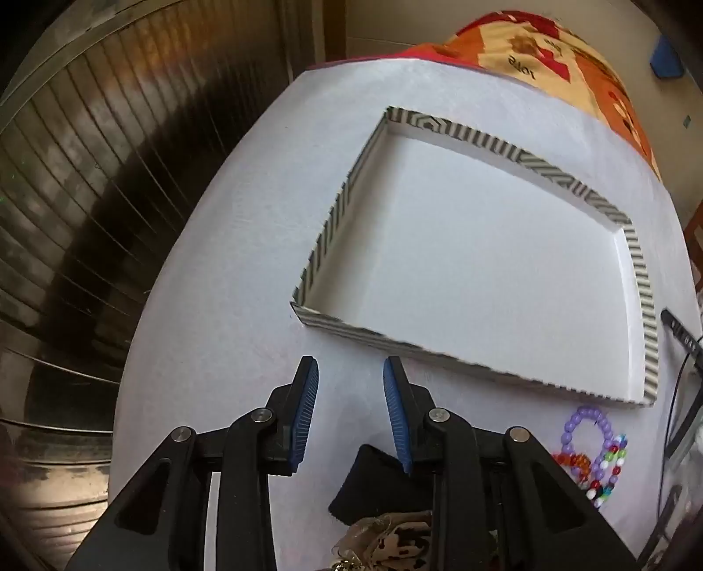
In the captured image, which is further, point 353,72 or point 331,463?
point 353,72

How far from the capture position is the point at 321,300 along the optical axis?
173 millimetres

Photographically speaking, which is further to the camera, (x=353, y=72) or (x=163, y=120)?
(x=353, y=72)

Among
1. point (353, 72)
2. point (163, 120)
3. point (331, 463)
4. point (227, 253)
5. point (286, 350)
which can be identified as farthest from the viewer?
point (353, 72)

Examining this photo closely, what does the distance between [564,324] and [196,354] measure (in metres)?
0.285

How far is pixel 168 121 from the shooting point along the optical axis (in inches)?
8.62

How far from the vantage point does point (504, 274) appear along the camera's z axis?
188mm

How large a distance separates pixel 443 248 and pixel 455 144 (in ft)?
0.434

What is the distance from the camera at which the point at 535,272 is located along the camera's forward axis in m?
0.190

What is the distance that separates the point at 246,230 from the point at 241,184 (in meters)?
0.055

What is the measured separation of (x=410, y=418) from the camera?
77 millimetres

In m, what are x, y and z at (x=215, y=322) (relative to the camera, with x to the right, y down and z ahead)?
(-0.095, 0.019, 0.171)

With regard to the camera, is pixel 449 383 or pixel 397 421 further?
pixel 449 383

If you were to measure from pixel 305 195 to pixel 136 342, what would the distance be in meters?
0.185

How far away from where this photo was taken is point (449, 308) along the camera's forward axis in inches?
6.99

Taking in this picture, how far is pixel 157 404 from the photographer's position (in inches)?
5.74

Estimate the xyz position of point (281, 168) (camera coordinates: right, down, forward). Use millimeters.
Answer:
(-64, -117, 225)

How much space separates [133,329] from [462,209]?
398mm

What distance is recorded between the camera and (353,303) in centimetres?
17.7

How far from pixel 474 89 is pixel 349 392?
1.224 ft

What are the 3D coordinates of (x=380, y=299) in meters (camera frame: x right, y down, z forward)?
(0.019, 0.003, 0.179)

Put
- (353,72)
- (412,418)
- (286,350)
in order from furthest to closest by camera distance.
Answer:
(353,72) → (286,350) → (412,418)

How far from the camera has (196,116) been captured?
0.260 metres
